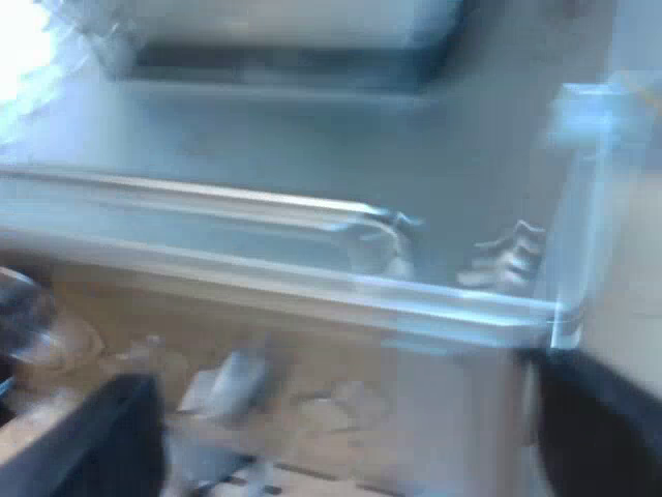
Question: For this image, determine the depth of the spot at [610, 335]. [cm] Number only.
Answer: 47.5

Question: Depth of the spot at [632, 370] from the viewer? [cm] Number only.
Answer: 45.5

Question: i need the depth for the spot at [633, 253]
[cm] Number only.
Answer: 51.9

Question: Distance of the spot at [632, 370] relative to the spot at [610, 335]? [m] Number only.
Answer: 0.030

